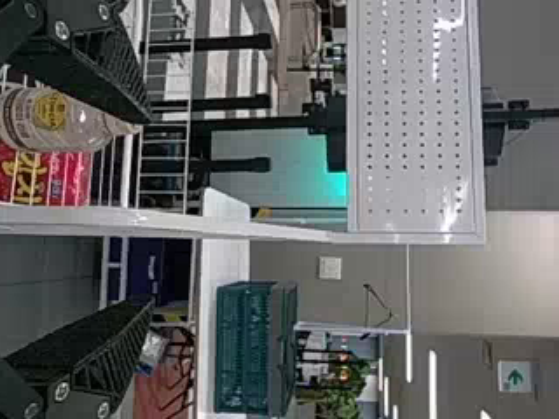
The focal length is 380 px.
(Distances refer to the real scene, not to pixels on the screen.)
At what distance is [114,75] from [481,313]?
2.27 m

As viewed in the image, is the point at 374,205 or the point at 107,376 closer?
the point at 107,376

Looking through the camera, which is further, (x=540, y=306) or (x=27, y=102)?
(x=540, y=306)

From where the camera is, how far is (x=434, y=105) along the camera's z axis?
536mm

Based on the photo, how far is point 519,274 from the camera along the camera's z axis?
77.93 inches

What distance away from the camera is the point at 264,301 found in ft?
4.24

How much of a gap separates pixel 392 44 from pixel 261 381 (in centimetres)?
111.3

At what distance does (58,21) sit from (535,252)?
2389 mm

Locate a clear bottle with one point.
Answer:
[55, 121]

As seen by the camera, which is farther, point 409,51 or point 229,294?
point 229,294

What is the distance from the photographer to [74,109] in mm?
327

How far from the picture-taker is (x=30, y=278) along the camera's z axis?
142.6cm

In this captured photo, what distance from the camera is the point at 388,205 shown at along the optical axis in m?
0.53

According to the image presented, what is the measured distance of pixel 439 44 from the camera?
54.5cm

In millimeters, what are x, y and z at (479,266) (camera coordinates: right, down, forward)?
(1094, 310, 2010)

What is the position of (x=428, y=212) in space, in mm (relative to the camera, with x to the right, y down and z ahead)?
(210, 4, 521)

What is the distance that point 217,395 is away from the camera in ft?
4.26

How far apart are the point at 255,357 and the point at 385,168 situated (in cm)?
95.9
